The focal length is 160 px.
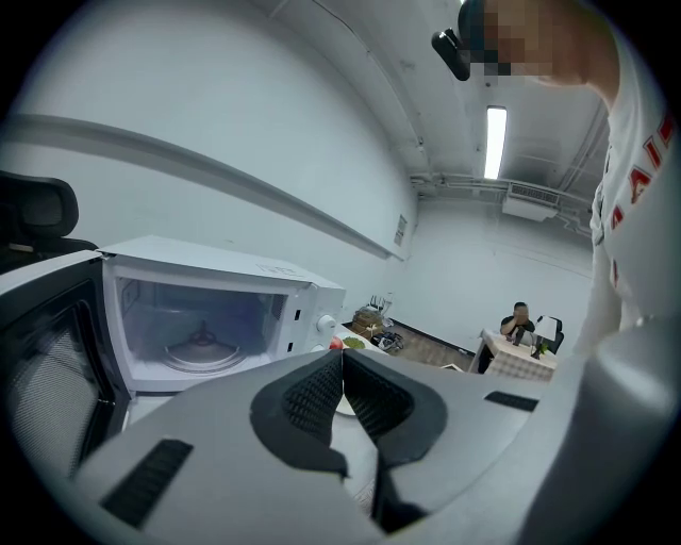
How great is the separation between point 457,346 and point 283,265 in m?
3.733

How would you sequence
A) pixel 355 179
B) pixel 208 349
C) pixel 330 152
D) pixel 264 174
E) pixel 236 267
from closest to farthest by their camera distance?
1. pixel 236 267
2. pixel 208 349
3. pixel 264 174
4. pixel 330 152
5. pixel 355 179

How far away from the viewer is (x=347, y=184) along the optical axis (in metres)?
1.644

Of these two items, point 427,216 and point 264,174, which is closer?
point 264,174

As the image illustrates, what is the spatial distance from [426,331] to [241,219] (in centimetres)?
370.8

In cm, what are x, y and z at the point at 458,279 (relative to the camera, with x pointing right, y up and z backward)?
(238.3, -14.5, -282.7)

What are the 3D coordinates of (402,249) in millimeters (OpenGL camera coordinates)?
(1297, 471, -3190)

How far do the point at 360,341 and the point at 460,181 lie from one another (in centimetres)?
329.7

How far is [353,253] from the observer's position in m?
2.290

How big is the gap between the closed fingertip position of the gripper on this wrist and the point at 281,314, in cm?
23.6

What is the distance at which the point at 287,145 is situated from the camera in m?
1.056

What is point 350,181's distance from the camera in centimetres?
166.4

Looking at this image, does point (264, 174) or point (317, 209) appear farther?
point (317, 209)

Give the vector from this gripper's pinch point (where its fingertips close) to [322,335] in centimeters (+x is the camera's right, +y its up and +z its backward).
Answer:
(-4.6, -8.8, -23.2)

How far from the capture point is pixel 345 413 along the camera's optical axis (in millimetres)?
290

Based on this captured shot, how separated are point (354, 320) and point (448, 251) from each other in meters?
2.397

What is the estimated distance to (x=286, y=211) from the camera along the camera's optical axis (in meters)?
1.387

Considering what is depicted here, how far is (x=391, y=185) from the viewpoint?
232.0cm

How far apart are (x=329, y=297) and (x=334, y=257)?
5.581 ft

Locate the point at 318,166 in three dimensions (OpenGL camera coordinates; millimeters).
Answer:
(-198, 977, -1322)

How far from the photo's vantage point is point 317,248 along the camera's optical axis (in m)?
1.775

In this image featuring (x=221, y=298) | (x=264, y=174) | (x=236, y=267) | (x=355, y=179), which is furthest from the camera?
(x=355, y=179)

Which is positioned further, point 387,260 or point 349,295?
point 387,260

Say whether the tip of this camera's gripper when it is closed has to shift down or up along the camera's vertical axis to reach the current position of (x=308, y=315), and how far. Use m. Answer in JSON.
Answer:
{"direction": "down", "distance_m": 0.035}

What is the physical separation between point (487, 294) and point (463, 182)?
85.10 inches

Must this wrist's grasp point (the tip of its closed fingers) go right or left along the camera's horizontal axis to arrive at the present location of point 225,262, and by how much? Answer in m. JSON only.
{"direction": "left", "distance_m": 0.219}

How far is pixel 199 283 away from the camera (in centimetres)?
18.6
